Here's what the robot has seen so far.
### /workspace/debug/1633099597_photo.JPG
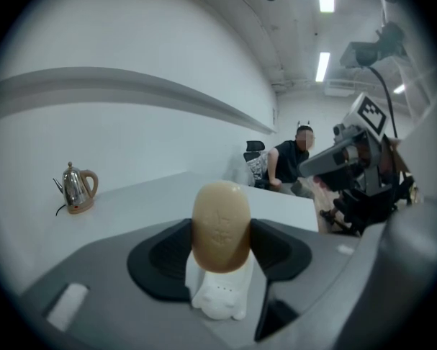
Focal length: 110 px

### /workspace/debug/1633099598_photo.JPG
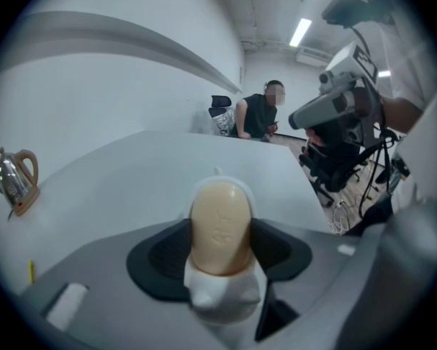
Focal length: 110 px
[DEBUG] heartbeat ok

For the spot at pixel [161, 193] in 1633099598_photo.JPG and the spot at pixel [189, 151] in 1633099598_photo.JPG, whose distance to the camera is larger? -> spot at pixel [189, 151] in 1633099598_photo.JPG
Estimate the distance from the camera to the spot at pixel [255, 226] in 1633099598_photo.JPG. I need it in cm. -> 8.4
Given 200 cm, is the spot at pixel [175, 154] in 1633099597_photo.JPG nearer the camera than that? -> yes
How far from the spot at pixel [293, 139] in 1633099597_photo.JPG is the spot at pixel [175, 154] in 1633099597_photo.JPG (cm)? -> 409.3
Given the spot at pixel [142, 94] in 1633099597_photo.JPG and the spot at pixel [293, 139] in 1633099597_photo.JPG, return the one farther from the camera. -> spot at pixel [293, 139] in 1633099597_photo.JPG
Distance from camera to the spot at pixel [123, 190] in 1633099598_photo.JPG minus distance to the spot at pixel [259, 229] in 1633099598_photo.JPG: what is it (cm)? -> 11.5
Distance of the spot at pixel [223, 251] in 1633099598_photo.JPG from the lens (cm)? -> 8.4
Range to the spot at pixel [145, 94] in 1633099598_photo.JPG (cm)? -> 59.1
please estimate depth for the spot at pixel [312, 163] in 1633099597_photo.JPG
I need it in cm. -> 14.0
